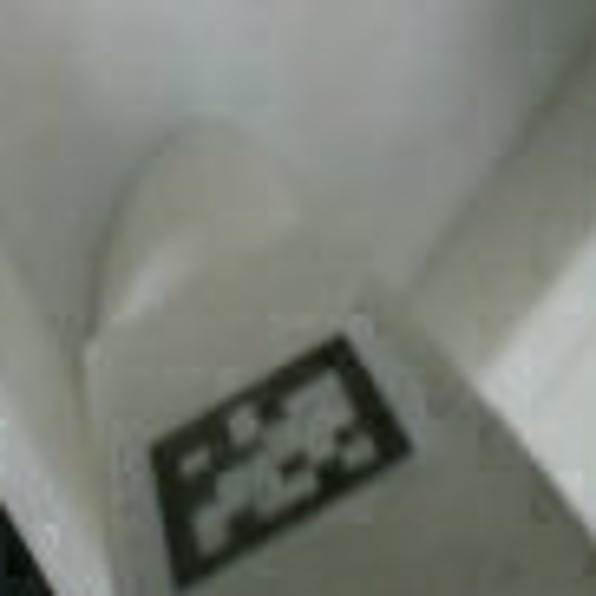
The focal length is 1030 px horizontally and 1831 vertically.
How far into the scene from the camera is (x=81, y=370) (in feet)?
0.512

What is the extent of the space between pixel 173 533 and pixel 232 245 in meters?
0.046

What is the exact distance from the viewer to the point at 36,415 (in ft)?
0.438

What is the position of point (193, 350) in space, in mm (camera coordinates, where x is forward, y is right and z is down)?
(109, -11, 3)

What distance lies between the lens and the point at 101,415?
10.6 cm

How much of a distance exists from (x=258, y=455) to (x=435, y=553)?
2.1 cm

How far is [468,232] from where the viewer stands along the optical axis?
0.159 metres

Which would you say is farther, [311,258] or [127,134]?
[127,134]

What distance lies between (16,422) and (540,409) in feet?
0.225

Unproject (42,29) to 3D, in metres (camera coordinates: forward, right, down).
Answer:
(0.146, -0.037, -0.022)

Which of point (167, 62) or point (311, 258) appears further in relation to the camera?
point (167, 62)

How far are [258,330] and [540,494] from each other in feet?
0.133

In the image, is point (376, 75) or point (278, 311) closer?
point (278, 311)

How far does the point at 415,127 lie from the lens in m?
0.158

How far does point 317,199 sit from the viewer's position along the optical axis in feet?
0.516

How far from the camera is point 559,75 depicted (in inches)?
6.27

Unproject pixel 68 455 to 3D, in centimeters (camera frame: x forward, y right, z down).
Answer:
(13.7, -3.1, 1.2)

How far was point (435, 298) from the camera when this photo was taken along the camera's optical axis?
157 mm

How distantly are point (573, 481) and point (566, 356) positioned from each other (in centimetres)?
1.0

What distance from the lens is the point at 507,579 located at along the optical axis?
0.068 metres

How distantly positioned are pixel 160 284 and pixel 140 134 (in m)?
0.028
